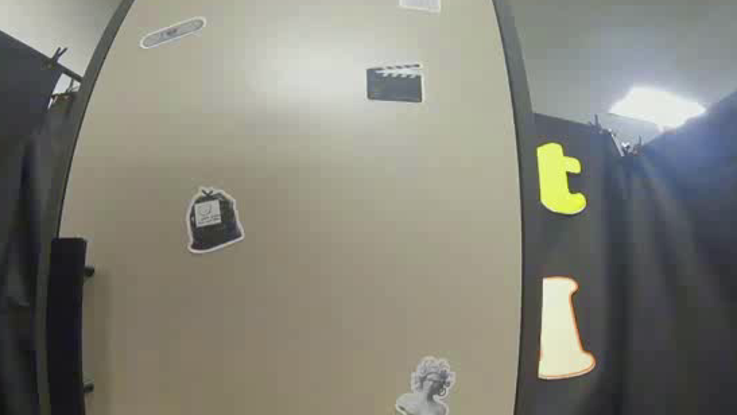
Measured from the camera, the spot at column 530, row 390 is 27 cm away.
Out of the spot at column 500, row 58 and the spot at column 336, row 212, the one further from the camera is the spot at column 500, row 58.
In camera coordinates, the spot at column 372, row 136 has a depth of 32 cm.
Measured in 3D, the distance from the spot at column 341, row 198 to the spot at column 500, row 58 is 20 cm.
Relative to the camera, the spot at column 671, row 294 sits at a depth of 79 cm.
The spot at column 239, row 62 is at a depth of 34 cm.
